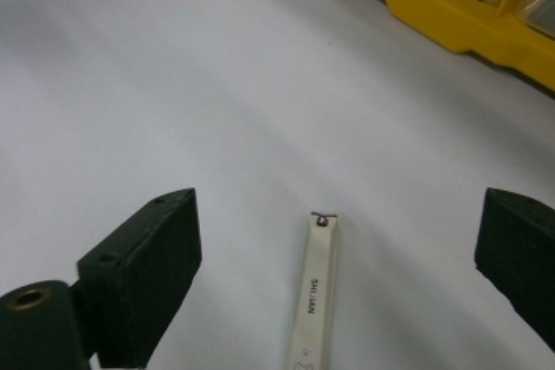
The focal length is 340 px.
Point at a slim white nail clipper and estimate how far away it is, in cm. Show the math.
Location: (308, 350)
Edge pixels: (301, 292), (332, 297)
Apparent size = √((332 - 301)² + (297 - 292)²) = 31 px
True size ≈ 1.1 cm
Distance from the camera = focal length · true size / apparent size = 340 · 1.1 / 31 = 12.1 cm
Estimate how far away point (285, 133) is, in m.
0.17
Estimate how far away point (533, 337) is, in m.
0.12
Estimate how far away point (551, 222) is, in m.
0.07
